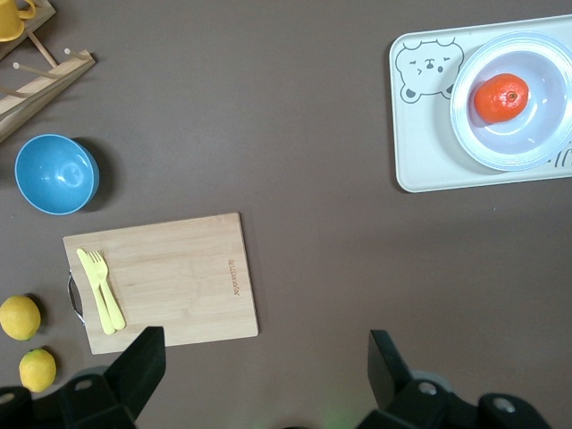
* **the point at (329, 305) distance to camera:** 66 cm
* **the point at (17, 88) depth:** 61 cm
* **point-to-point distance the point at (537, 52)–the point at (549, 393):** 64 cm
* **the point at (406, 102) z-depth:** 60 cm
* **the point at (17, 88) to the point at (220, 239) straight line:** 44 cm
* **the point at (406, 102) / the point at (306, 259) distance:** 33 cm
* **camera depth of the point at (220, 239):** 63 cm
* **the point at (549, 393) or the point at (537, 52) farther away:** The point at (549, 393)
